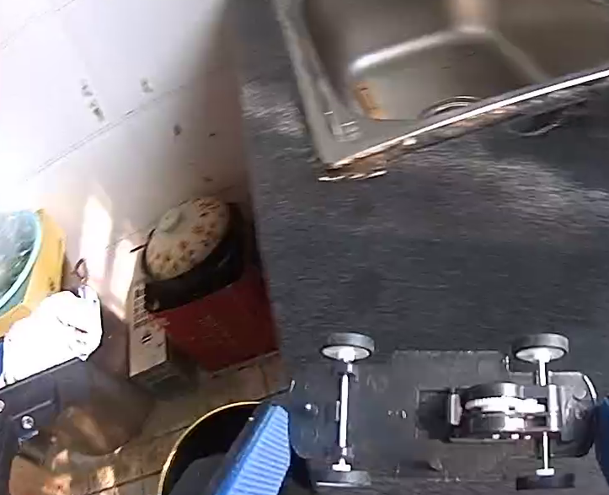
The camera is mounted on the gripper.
> What is the depth value of the toy car at (x=441, y=411)?
Depth: 0.116 meters.
> If you stretched a string from the spot at (x=263, y=103) straight to the toy car at (x=441, y=411), how long would it be?
roughly 0.457 meters
> How far away from the viewer does the spot at (x=364, y=467) sit?
About 0.116 meters from the camera.
> Can you see whether the spot at (x=55, y=326) or the spot at (x=263, y=103) is farther from the camera?
The spot at (x=263, y=103) is farther.
> how far away is the spot at (x=336, y=213) from the spot at (x=317, y=16)
Close to 0.458 meters.
> Of the spot at (x=342, y=420) and the spot at (x=317, y=16), which sits deeper in the scene?
I think the spot at (x=317, y=16).
> How far away from the viewer does the spot at (x=462, y=121) sit?
I'd estimate 0.389 meters.
> Guess how far the spot at (x=336, y=213) is from the lens.
I'd estimate 0.379 meters.
